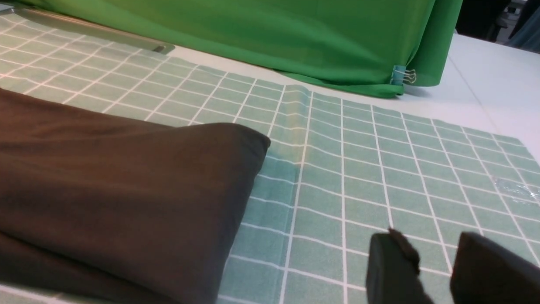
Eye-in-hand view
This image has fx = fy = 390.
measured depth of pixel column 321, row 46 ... 651 mm
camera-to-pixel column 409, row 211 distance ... 404 mm
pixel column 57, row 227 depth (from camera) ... 252 mm
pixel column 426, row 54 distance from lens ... 647 mm
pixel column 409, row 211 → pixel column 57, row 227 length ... 316 mm
